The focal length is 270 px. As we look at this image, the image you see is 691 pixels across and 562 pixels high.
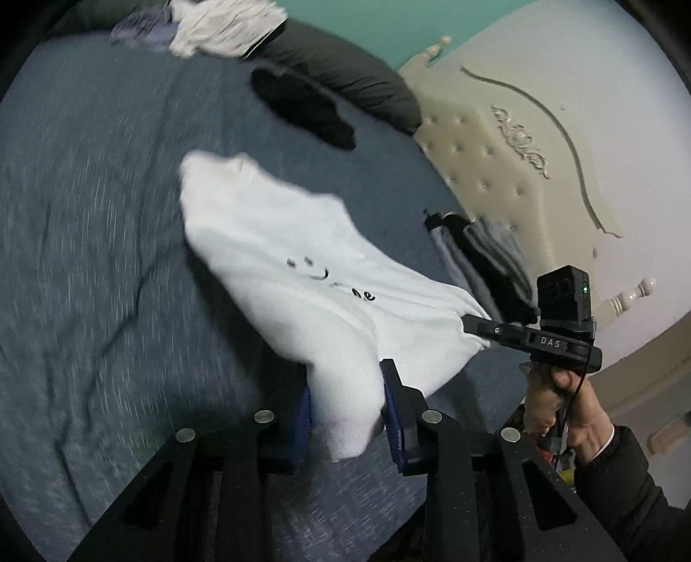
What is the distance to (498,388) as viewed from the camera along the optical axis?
1.578ft

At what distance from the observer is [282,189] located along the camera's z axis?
30.6 cm

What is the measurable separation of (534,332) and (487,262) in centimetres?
36.7

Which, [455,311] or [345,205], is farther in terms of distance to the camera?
[345,205]

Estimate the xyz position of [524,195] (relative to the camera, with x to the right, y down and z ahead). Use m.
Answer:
(0.615, -0.347, 0.723)

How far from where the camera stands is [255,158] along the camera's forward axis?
34.8 cm

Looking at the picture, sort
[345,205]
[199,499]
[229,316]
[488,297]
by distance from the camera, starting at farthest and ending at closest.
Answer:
1. [488,297]
2. [345,205]
3. [229,316]
4. [199,499]

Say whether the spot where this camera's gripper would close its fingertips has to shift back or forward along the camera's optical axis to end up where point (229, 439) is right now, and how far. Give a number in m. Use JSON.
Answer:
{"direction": "back", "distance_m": 0.064}

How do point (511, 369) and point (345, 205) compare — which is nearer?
point (345, 205)

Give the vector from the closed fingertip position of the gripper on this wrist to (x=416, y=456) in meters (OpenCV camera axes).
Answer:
(0.021, 0.012, -0.065)

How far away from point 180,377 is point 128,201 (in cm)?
18.4

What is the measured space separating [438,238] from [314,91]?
463mm

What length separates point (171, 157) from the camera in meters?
0.245

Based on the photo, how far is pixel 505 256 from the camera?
0.501 m

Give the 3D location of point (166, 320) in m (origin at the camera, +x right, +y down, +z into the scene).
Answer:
(-0.158, 0.021, 0.197)

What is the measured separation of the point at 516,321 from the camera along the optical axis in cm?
47.8

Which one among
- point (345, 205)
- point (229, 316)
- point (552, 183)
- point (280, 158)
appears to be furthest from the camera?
point (552, 183)

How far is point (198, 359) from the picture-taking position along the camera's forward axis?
201 millimetres

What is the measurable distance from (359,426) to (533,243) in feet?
2.990

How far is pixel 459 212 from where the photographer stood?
0.856 metres

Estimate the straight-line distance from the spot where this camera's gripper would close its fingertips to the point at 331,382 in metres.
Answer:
0.023

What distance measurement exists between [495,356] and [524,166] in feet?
2.246

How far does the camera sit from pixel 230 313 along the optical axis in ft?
0.781

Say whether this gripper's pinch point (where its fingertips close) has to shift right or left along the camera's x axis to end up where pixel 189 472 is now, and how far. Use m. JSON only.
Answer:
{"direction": "left", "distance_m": 0.040}

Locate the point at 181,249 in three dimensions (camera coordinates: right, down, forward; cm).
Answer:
(-16.3, -4.7, 22.8)

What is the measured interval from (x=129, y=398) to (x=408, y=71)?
60.21 inches
